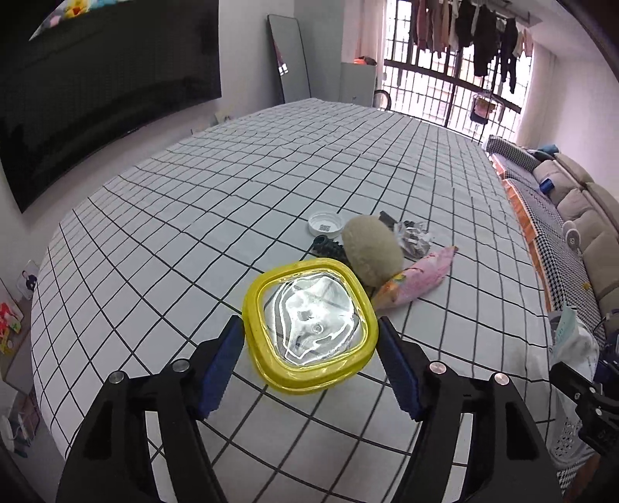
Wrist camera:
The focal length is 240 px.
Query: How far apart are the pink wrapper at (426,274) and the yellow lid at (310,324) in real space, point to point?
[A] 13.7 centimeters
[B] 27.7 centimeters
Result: [A] 13.7 centimeters
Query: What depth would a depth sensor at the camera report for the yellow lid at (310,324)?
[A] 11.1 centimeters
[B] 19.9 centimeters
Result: [A] 11.1 centimeters
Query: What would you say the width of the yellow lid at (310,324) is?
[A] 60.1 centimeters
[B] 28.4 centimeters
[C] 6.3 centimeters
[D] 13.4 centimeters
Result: [C] 6.3 centimeters
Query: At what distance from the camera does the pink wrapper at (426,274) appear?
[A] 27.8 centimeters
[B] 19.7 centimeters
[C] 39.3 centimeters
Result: [B] 19.7 centimeters
